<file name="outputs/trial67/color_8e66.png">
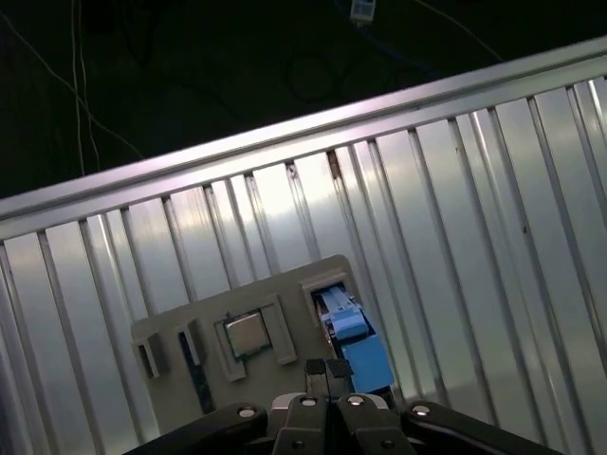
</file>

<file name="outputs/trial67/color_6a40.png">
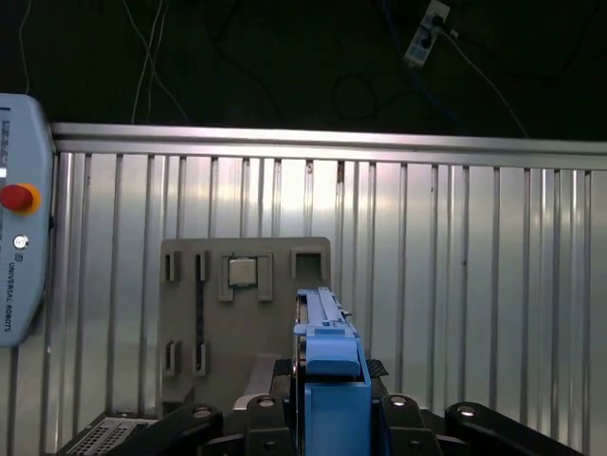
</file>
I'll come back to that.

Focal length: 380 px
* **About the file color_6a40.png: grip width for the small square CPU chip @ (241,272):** 3.3 cm.
